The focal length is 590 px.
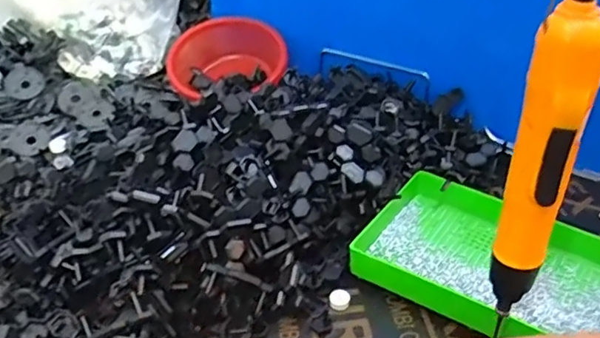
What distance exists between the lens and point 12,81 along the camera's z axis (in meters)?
0.78

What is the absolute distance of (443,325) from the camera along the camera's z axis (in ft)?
1.61

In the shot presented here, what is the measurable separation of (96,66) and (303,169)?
36.2 cm

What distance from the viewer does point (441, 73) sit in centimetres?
69.3

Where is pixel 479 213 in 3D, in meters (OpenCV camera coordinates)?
(0.183, 0.045, 0.587)

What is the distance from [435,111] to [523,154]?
0.41m

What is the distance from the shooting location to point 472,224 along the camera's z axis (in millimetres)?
584

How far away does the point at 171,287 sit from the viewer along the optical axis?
1.591 feet

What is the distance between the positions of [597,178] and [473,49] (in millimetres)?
227

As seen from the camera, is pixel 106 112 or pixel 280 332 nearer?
pixel 280 332

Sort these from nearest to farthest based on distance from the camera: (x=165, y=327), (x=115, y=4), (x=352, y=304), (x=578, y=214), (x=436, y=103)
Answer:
(x=165, y=327)
(x=352, y=304)
(x=578, y=214)
(x=436, y=103)
(x=115, y=4)

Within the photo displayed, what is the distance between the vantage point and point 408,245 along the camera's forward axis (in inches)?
21.85

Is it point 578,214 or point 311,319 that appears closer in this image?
point 311,319

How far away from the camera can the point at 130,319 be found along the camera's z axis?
0.47 metres

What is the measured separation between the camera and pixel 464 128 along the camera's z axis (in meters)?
0.66

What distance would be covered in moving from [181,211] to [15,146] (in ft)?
0.96

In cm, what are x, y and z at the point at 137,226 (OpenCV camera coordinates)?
(-13.1, 4.8, 50.1)

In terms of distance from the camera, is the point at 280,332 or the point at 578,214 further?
the point at 578,214

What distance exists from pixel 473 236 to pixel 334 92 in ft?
0.73

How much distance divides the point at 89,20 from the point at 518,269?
0.64 m

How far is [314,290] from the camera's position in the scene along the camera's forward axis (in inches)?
20.28

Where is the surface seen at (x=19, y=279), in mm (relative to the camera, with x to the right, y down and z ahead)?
(-235, 94, 526)

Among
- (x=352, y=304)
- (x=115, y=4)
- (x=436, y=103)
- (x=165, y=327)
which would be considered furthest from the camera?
(x=115, y=4)
